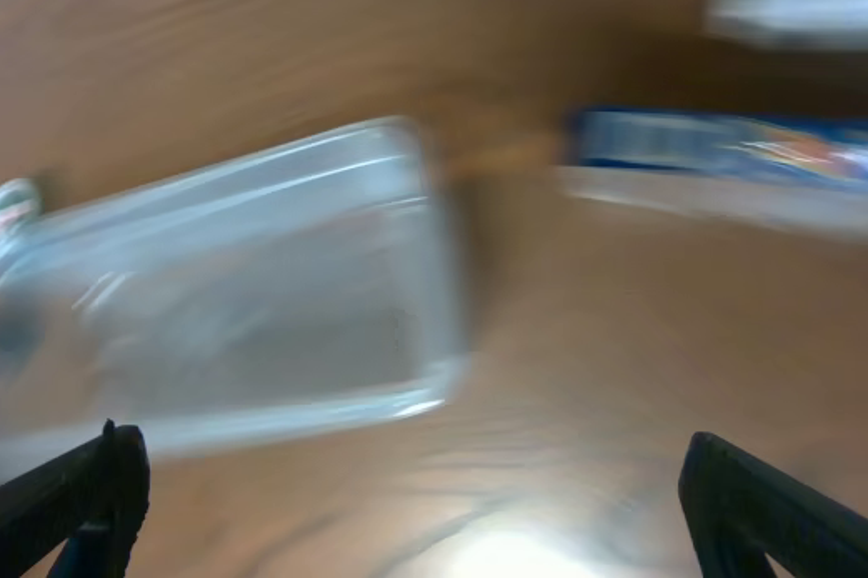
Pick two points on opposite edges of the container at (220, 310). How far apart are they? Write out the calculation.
Actual size ≈ 19.8 cm
Edge pixels: (156, 185), (205, 452)
Size in the image = √((205 - 156)² + (452 - 185)²) = 271 px
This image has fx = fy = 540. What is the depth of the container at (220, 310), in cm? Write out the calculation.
Distance = focal length · actual size / size in the image = 540 · 19.8 / 271 = 39.5 cm
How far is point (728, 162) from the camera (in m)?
0.193
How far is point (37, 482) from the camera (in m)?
0.075
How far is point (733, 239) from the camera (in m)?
0.277
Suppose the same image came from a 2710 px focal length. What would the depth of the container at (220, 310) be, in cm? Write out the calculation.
Distance = focal length · actual size / size in the image = 2710 · 19.8 / 271 = 198.0 cm
